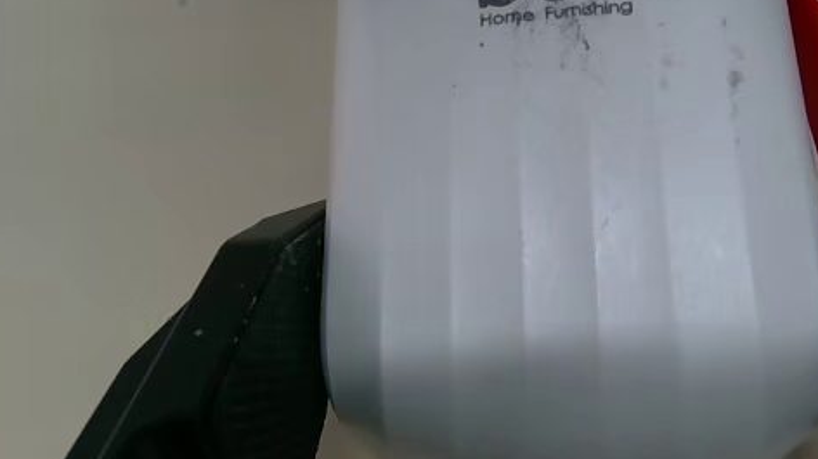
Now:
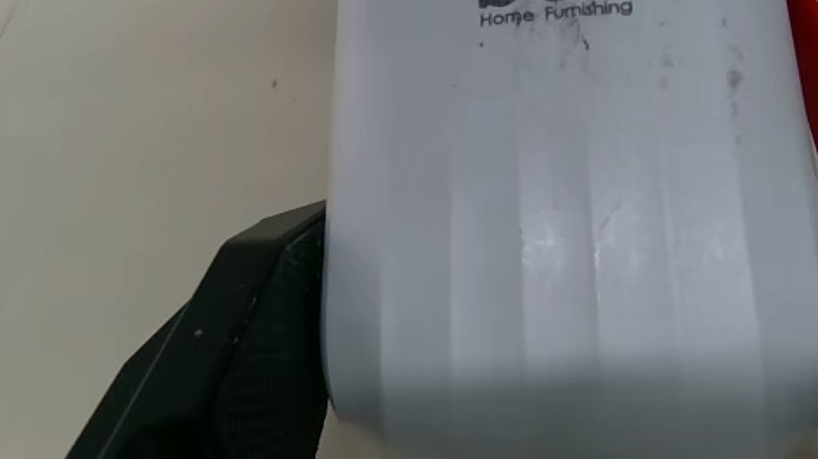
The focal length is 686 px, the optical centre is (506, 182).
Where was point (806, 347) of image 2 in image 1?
moved
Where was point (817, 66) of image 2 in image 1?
on the gripper
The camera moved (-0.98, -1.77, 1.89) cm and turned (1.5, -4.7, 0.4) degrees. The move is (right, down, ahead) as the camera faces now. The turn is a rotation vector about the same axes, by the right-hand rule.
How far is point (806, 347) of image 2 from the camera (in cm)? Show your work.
Same point in image 1: it moved, so can't triangulate
Depth by eye ≈ 6.9 cm
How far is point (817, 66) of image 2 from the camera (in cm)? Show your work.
Same point in image 1: it moves with the camera, so can't triangulate
Depth by eye ≈ 9.6 cm
